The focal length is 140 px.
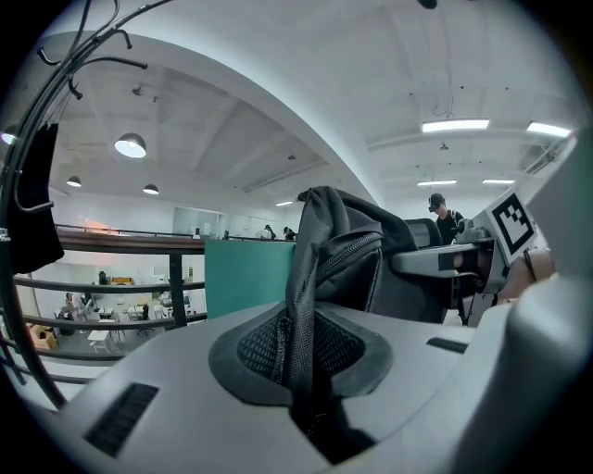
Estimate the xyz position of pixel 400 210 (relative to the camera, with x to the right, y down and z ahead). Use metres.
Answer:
(4.260, -0.964, 4.865)

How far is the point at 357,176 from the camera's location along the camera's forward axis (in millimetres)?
2202

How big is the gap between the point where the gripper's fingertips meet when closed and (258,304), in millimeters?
790

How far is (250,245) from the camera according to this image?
732 mm

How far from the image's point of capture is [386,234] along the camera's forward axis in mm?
155

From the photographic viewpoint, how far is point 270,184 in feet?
18.240

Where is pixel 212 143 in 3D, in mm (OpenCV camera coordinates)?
(-2298, -2520, 3168)

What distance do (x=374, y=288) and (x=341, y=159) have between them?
2.010 m

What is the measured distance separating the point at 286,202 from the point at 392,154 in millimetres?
4841

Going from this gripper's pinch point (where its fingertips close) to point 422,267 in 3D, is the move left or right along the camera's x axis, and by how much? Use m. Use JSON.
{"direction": "right", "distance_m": 0.124}

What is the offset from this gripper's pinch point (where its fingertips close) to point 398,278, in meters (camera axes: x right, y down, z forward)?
(0.116, -0.001, 0.032)

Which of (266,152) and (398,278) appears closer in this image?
(398,278)

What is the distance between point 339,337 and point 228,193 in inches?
248.12

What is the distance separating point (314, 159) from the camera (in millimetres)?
3871

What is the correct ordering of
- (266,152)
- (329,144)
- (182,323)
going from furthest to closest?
(266,152), (329,144), (182,323)

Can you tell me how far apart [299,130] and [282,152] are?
2.764 m

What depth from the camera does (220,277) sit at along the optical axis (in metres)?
0.597

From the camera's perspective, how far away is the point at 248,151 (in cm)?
363.2

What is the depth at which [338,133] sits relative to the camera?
1.695 m

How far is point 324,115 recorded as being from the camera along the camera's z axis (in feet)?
4.619

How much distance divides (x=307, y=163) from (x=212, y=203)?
3.851 meters

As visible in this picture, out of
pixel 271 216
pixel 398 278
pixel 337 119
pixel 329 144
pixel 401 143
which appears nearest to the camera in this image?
pixel 398 278

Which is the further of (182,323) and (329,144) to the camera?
(329,144)

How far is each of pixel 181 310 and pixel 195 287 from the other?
0.459ft

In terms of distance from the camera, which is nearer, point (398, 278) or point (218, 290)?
point (398, 278)

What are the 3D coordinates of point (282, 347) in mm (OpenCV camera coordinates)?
(-9, 79, 82)

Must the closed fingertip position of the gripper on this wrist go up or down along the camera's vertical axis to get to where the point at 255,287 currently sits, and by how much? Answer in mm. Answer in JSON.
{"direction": "down", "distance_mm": 251}
